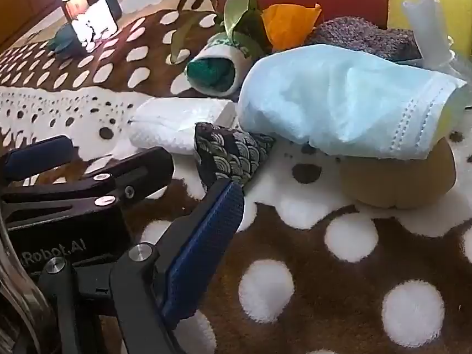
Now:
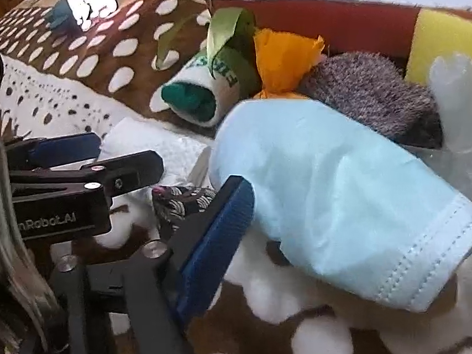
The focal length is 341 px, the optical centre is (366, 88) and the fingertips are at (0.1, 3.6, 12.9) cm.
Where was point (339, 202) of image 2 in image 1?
[352, 95]
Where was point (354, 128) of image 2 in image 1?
[354, 52]
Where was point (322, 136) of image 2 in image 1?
[333, 57]
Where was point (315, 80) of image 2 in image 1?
[316, 39]
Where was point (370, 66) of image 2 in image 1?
[357, 25]
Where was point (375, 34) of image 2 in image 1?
[358, 5]
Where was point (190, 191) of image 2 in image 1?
[226, 128]
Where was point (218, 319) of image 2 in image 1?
[256, 234]
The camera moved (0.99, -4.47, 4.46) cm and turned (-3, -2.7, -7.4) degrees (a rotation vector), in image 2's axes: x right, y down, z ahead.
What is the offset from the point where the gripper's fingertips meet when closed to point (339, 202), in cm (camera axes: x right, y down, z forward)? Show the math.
In image 1: (352, 95)
Lens distortion: small
With the camera's turn undone = (352, 95) rotated by (3, 2.7, 7.4) degrees = (368, 76)
Disparity in y = 76 - 202 = -126 px
Pixels from centre = 76 - 88 = -12 px
Depth = (focal length * move down - pixels from centre * move ahead) / disparity = (341 * (-4.47) - (-12) * 4.46) / (-126) = (-1524.27 - (-53.52)) / (-126) = -1470.75 / (-126) = 11.7 cm
Right of the camera ≈ -1.0 cm
Down from the camera ≈ 4.1 cm
From the fingertips = (right, down, depth) - fingertips = (-1.0, 4.1, 11.7) - (0.1, 3.6, 12.9) = (-1.1, 0.5, -1.2) cm
If I closed now, would that point be between the fingertips? yes
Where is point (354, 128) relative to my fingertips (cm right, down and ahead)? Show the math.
In image 1: (354, 52)
Lens distortion: small
With the camera's turn undone = (354, 52) rotated by (3, 2.7, 7.4) degrees = (376, 34)
Disparity in y = 34 - 128 = -94 px
Pixels from centre = 34 - 88 = -54 px
Depth = (focal length * move down - pixels from centre * move ahead) / disparity = (341 * (-4.47) - (-54) * 4.46) / (-94) = (-1524.27 - (-240.84)) / (-94) = -1283.43 / (-94) = 13.7 cm
Right of the camera = (x - centre x) * depth / focal length = (354 - 366) * 13.7 / 341 = -0.5 cm
Down from the camera = (y - centre y) * depth / focal length = (128 - 88) * 13.7 / 341 = 1.6 cm
From the fingertips = (right, down, depth) - fingertips = (-0.5, 1.6, 13.7) - (0.1, 3.6, 12.9) = (-0.6, -2.0, 0.8) cm
If I closed now, would that point be between the fingertips? no
